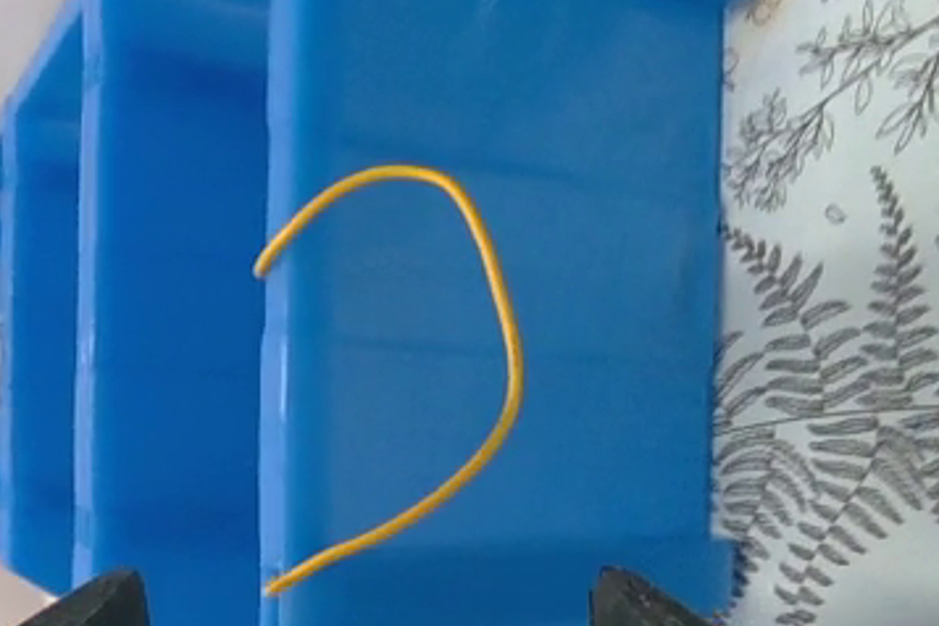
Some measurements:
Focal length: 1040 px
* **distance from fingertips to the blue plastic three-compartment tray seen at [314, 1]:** 101 mm
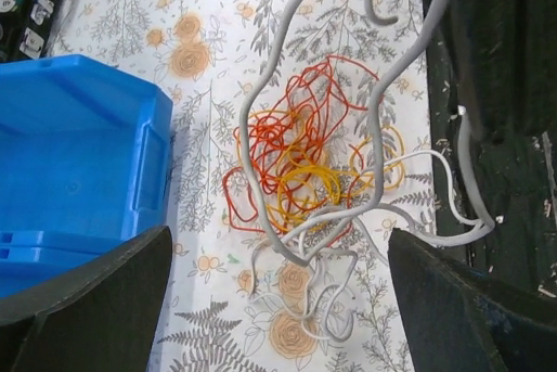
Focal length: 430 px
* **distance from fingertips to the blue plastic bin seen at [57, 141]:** 389 mm
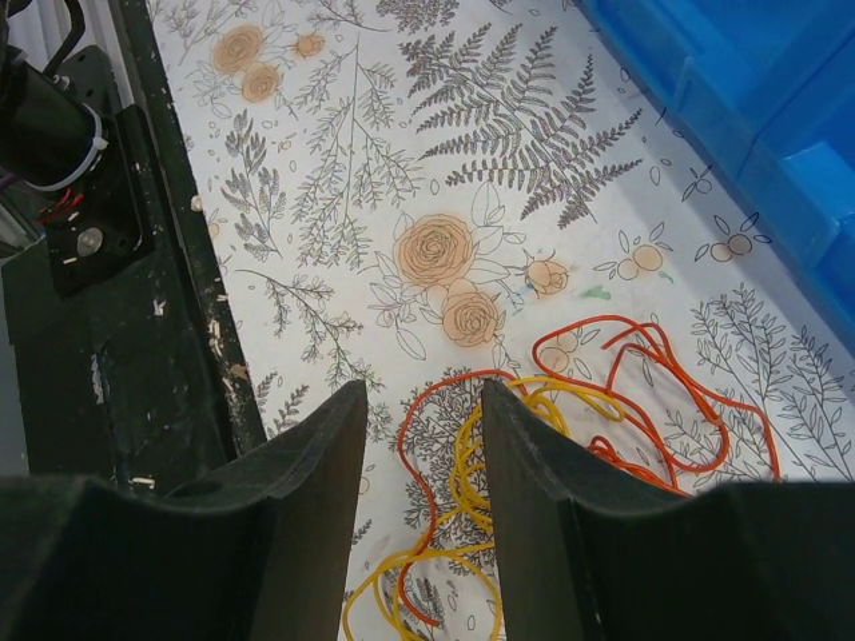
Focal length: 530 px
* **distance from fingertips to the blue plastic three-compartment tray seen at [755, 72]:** 159 mm
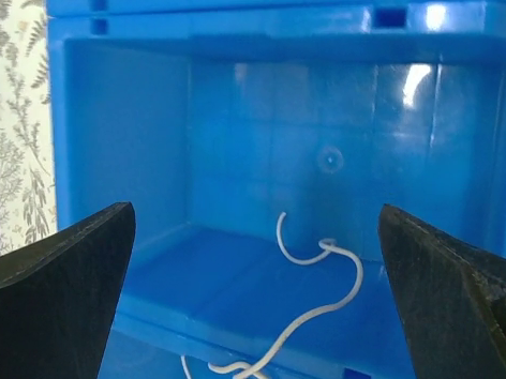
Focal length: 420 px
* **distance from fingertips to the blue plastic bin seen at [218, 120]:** 166 mm
